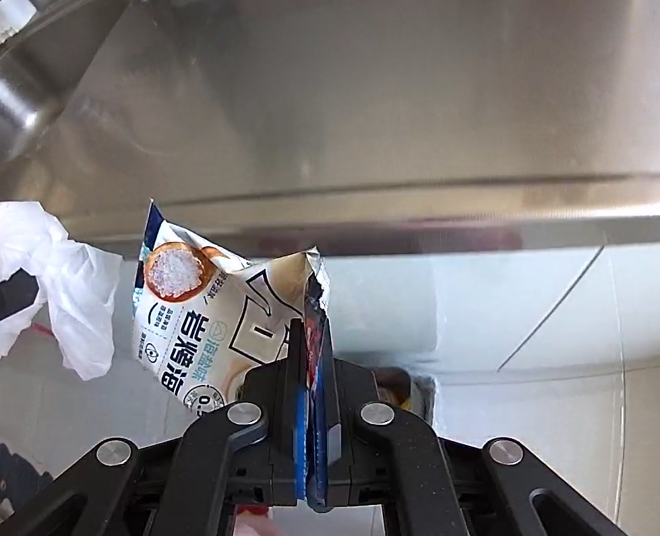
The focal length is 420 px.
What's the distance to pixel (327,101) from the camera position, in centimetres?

About 23.2 cm.

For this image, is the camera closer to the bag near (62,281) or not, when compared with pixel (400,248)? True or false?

True.

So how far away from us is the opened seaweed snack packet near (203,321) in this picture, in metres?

About 0.144 m.

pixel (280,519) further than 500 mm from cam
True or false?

True.

